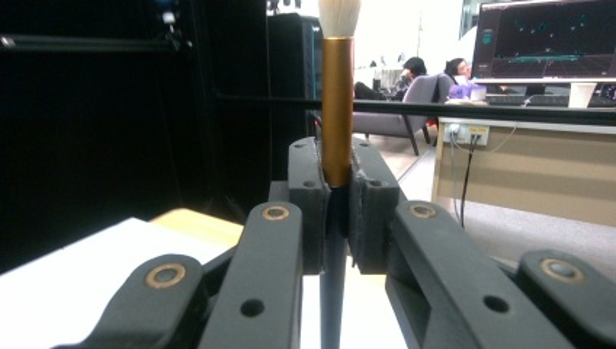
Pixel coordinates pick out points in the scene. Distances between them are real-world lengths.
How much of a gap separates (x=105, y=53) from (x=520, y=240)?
2132 mm

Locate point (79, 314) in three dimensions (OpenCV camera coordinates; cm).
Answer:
(-27.4, 16.8, 37.6)

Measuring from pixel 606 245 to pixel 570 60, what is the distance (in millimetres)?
998

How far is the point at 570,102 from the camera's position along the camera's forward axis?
56.46 inches

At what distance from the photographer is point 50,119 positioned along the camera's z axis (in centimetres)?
101.6

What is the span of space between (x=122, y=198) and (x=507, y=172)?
1.59m

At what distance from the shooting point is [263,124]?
141.3cm

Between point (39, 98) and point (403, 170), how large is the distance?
8.229ft

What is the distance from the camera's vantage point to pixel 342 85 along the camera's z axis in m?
0.09

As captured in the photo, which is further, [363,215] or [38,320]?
[38,320]

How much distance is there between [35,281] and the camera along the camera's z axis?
43.8cm

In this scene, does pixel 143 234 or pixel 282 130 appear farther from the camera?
pixel 282 130

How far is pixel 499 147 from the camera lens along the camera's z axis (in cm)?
130.0

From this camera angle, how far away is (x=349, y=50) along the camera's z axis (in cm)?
9.0

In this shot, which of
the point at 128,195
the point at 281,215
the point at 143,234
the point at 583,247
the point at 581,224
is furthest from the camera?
the point at 581,224

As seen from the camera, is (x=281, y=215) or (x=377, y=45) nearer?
(x=281, y=215)

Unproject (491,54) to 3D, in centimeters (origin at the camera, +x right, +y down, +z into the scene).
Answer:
(87.5, -56.9, 148.9)

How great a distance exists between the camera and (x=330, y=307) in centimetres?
12.0

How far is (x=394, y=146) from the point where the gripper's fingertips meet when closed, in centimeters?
365.9

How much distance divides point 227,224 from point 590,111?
3.179 ft

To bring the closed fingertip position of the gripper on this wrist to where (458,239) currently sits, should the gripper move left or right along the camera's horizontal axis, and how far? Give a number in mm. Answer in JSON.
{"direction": "right", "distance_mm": 22}

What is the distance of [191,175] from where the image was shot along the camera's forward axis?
4.999 feet

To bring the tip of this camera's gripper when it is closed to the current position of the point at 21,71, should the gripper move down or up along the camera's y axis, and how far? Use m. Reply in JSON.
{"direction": "up", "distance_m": 0.310}

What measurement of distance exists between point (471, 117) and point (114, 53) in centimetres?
123.7

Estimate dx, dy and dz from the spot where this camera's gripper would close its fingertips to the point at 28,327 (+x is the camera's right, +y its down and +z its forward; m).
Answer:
(-0.329, 0.169, 0.248)

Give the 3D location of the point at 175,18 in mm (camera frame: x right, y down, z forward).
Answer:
(-540, -636, 1279)

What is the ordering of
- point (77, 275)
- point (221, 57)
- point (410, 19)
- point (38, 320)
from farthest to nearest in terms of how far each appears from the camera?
point (410, 19) > point (221, 57) > point (77, 275) > point (38, 320)
